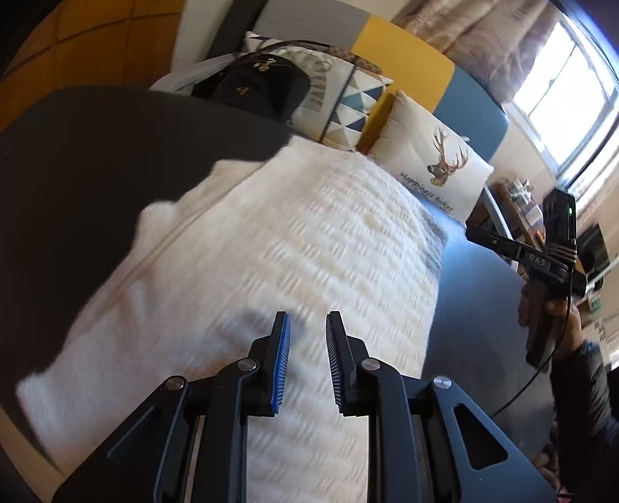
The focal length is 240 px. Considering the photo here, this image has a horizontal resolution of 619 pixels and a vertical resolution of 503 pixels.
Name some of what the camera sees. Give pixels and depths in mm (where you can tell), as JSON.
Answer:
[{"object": "white ribbed sweater", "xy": [271, 263], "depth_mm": 181}, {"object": "black handbag", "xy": [255, 89], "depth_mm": 553}, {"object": "triangle-patterned cushion", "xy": [360, 105], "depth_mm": 631}, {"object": "dark sleeve", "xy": [584, 391]}, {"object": "bright window", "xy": [573, 77]}, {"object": "dark round counter", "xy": [97, 155]}]

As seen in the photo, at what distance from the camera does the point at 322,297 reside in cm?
17.7

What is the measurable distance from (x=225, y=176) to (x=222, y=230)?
80mm

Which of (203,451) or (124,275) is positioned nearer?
(203,451)

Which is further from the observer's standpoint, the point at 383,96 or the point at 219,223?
the point at 383,96

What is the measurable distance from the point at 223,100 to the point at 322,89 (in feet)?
1.005

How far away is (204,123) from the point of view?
0.285 metres

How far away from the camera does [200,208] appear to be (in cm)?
19.7

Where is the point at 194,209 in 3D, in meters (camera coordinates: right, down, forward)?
(-0.101, -0.045, 0.195)

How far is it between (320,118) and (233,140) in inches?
19.99

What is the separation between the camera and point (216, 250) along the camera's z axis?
0.572 feet

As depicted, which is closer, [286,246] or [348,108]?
[286,246]

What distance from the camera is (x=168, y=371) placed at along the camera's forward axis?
0.116 m

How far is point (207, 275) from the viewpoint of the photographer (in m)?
0.160

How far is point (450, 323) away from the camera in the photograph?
0.242m

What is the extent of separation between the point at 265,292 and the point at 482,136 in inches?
42.80

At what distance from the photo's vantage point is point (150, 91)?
0.301 m

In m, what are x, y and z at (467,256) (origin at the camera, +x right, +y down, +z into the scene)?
(0.281, -0.005, 0.346)
